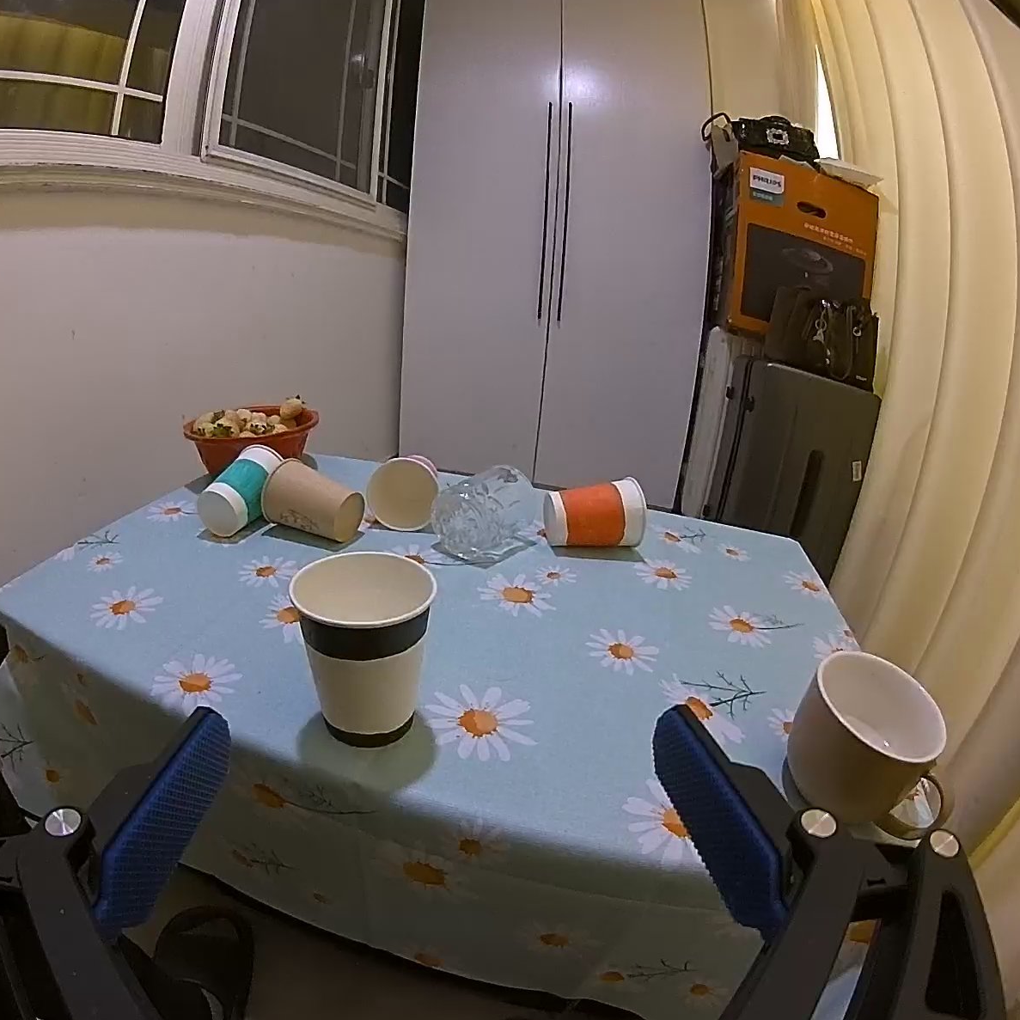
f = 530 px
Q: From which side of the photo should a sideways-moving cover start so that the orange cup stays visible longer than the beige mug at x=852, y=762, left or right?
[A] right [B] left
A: A
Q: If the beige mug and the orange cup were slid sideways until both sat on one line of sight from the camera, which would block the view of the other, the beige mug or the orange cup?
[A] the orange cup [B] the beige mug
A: B
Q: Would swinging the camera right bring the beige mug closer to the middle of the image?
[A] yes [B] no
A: A
